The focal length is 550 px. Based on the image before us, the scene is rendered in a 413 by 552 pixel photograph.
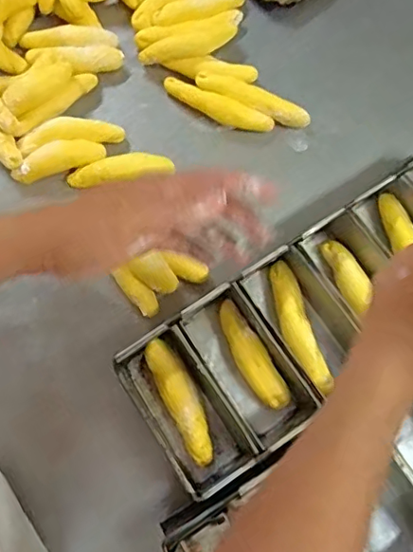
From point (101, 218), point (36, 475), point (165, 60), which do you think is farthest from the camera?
point (165, 60)

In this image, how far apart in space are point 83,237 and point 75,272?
38mm

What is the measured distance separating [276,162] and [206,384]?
0.936 feet

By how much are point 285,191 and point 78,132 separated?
0.880 ft

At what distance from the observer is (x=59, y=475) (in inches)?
24.32

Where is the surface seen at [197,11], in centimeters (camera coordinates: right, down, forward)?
(-1.1, -35.7, 70.7)

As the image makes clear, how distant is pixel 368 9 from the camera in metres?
0.763

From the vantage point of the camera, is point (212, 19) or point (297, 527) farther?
point (212, 19)

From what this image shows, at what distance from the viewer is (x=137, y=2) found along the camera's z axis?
71.6 cm

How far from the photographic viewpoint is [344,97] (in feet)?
2.504

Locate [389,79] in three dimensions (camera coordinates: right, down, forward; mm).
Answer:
(257, -277, 767)

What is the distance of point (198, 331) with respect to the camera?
64.4cm

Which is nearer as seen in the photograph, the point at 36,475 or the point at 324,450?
the point at 324,450

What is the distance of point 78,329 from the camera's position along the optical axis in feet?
2.062

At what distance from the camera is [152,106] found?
70.7cm

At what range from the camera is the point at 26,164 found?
0.635 meters

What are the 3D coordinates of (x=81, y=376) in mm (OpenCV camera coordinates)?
(-140, 109, 629)

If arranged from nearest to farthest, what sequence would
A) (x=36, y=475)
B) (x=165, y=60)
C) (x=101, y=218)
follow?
1. (x=101, y=218)
2. (x=36, y=475)
3. (x=165, y=60)

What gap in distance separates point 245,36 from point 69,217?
20.35 inches

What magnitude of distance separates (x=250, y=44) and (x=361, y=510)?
60.0 centimetres

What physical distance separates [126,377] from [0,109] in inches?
13.65

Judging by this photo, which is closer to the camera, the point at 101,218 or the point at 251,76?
the point at 101,218

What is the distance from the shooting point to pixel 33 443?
2.032ft
